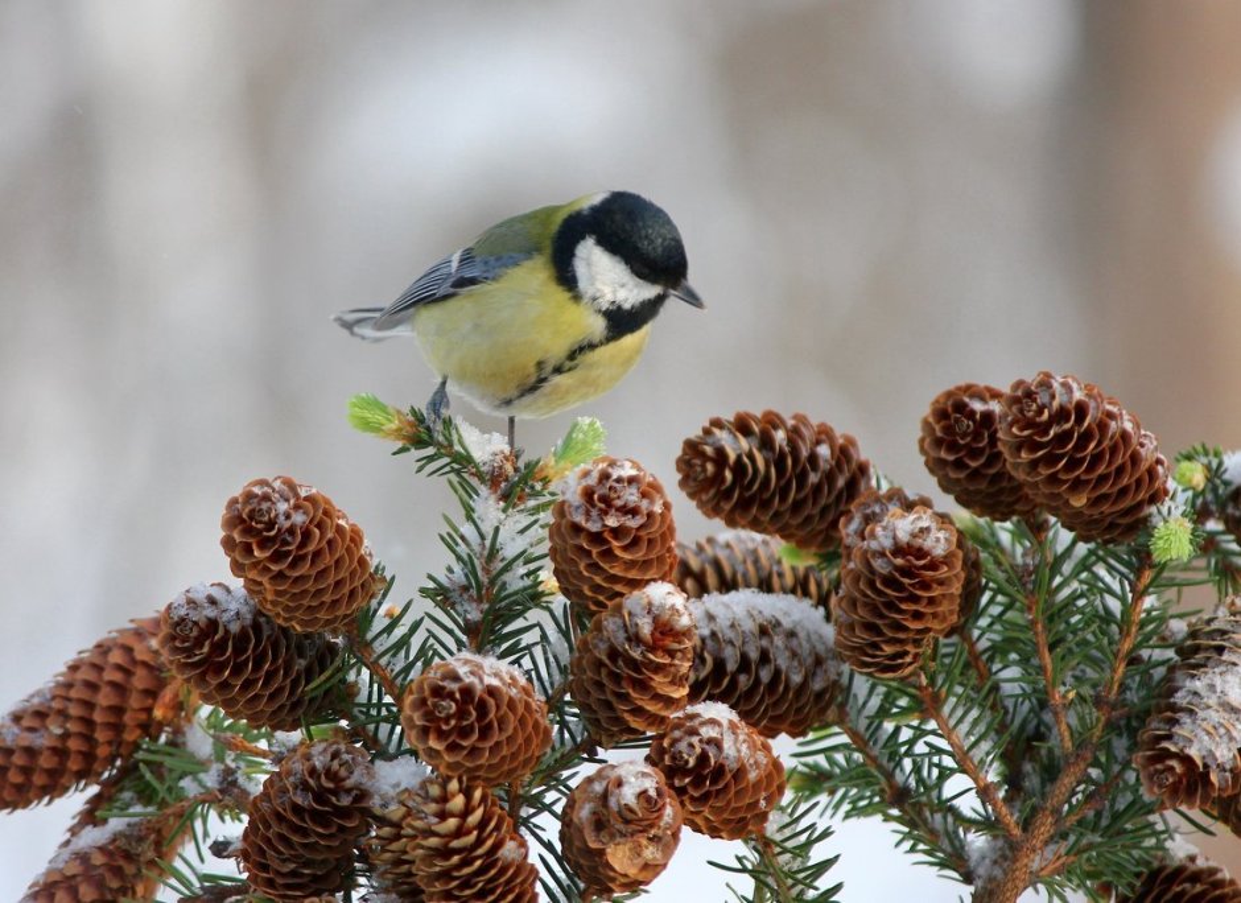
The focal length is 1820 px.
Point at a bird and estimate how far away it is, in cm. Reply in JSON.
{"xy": [541, 305], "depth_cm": 54.6}
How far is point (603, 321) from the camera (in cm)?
54.1
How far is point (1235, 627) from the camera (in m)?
0.354
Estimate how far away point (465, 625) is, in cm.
35.8
